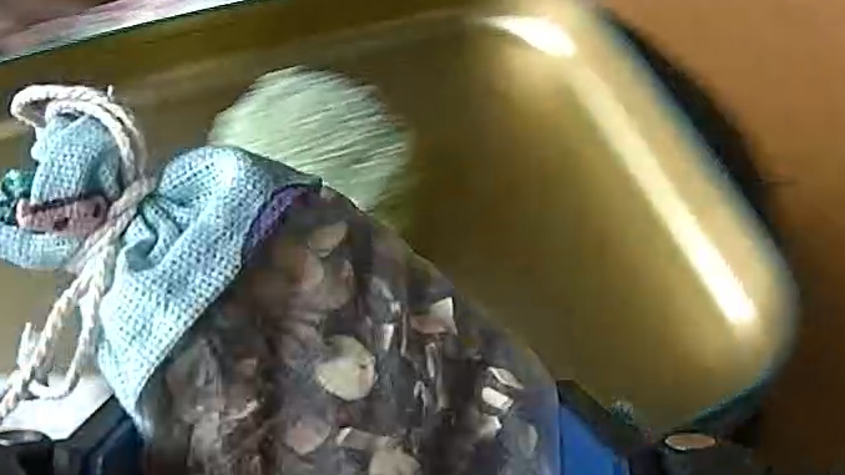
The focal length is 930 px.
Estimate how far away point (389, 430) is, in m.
0.117
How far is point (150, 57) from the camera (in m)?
0.336
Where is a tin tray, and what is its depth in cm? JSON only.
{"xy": [572, 201], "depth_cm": 31.9}
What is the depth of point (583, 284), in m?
0.298
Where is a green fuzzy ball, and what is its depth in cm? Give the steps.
Location: (317, 122)
Endpoints: (246, 93), (411, 173)
Size in the image = sqrt((411 - 246)**2 + (173 - 93)**2) = 183 px
True size ~ 5.8 cm
Depth = focal length * true size / size in the image = 930 * 5.8 / 183 = 29.5 cm
